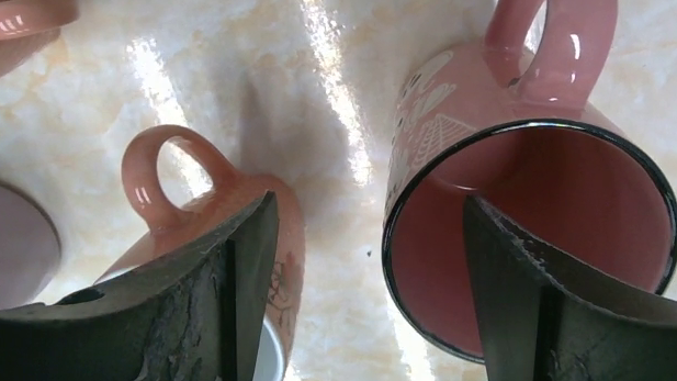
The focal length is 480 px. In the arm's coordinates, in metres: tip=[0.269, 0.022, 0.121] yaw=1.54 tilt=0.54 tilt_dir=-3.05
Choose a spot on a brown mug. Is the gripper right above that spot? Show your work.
Brown mug: pixel (178, 224)
Where the gripper would land: (388, 112)
Offset right in the image ≈ -0.079 m
Offset up in the image ≈ -0.027 m
Image right, in the arm's axes = (cos(yaw), sin(yaw)) = (cos(1.54), sin(1.54)) = (0.031, 1.000)
Image up, in the arm's axes = (-sin(yaw), cos(yaw)) = (-1.000, 0.031)
Move = offset right × image right + offset up × image up = -0.079 × (0.031, 1.000) + (-0.027) × (-1.000, 0.031) = (0.025, -0.080) m
Goal = tip + move = (0.269, 0.022) + (0.025, -0.080) = (0.294, -0.058) m
Distance to move = √(0.025² + (-0.080)²) = 0.084 m
Lined up (within 0.02 m)? 0.084 ≥ 0.02, so no
